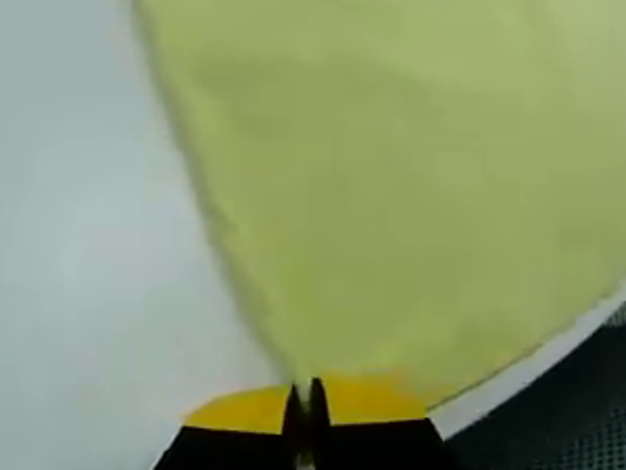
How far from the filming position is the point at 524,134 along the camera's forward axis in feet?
0.527

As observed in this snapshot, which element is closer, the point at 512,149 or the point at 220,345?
the point at 220,345

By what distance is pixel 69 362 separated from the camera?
116 millimetres

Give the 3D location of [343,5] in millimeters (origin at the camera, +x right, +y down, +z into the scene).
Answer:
(13, -90, 159)

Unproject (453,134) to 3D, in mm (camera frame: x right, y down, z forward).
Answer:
(52, -36, 154)

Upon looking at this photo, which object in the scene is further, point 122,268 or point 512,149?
point 512,149

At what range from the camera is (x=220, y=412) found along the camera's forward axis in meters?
0.100

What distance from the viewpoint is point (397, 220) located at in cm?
14.3

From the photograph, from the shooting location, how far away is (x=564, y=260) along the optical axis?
152 millimetres

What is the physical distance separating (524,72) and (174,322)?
170 millimetres

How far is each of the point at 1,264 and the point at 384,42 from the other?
0.524 ft

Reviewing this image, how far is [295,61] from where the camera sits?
148mm

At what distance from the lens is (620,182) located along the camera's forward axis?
0.166 m

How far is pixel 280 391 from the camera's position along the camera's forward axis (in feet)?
0.383

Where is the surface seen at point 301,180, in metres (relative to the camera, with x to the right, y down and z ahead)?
(-0.004, -0.017, 0.140)

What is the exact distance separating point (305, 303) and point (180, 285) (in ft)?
0.124

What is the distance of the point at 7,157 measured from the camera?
0.125 metres

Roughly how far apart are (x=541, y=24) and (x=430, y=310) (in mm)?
152

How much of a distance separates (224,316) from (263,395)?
2.8 cm

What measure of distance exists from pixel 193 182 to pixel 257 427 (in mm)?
77
